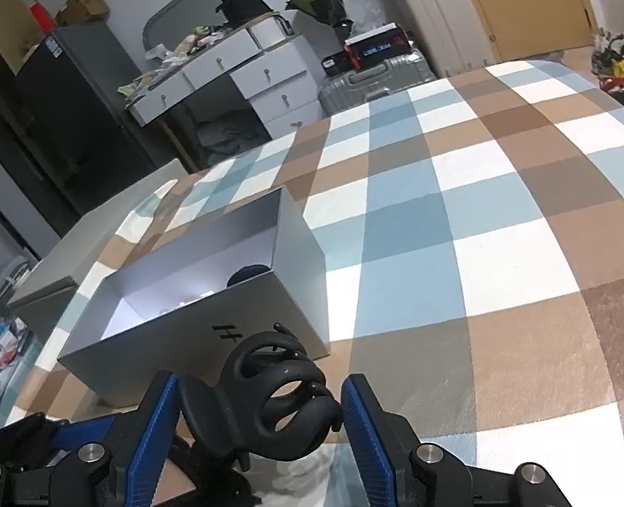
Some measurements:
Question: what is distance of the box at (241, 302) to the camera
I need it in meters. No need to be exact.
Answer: Roughly 0.17 m

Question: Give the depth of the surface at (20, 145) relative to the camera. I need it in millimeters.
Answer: Roughly 1972 mm

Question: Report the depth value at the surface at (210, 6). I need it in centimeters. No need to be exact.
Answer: Roughly 168 cm

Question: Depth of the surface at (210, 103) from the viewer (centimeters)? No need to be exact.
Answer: Roughly 210 cm

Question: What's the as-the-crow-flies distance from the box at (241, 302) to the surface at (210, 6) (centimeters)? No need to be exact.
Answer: Roughly 213 cm

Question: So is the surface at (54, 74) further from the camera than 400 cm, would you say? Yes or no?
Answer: No

